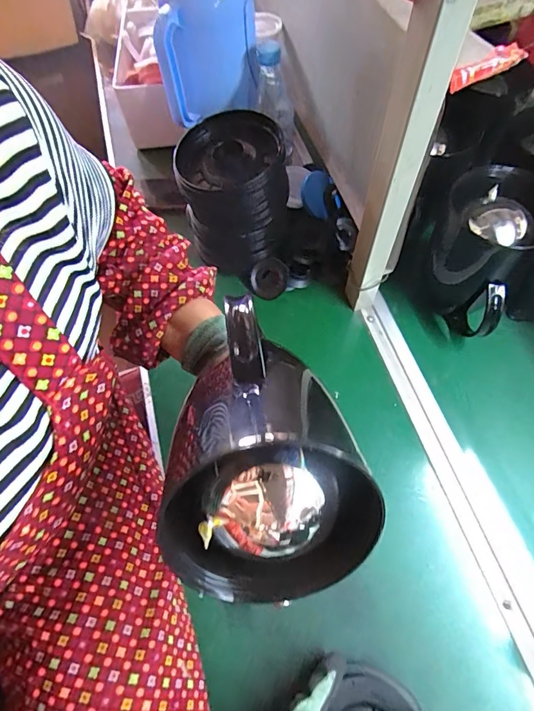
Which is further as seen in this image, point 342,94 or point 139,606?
point 342,94

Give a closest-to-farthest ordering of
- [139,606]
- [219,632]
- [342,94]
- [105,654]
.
[105,654] → [139,606] → [219,632] → [342,94]

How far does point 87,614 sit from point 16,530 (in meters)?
0.145

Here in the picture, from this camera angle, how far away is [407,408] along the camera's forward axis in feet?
1.821

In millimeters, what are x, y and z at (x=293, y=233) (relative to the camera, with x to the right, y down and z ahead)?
(42, -195, 672)

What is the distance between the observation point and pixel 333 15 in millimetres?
554

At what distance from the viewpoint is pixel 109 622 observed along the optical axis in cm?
35.4

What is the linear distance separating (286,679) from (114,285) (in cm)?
42.9

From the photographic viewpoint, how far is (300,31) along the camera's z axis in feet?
2.251

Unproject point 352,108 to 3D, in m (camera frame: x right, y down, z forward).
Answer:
(0.117, -0.339, 0.578)

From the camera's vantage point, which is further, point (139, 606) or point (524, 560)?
point (524, 560)

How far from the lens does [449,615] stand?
452 mm

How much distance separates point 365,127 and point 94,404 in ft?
1.623

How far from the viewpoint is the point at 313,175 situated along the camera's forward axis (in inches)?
26.91

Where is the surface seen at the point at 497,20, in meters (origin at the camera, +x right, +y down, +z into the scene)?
(0.236, -0.343, 0.430)

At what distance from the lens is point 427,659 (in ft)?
1.430

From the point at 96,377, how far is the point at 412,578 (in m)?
0.404

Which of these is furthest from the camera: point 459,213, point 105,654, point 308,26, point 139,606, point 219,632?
point 308,26

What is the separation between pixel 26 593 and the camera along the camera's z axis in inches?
14.36

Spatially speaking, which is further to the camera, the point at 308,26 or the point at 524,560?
the point at 308,26

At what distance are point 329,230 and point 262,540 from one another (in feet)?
1.780

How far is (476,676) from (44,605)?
0.425 meters

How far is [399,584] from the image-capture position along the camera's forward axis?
46.7 centimetres
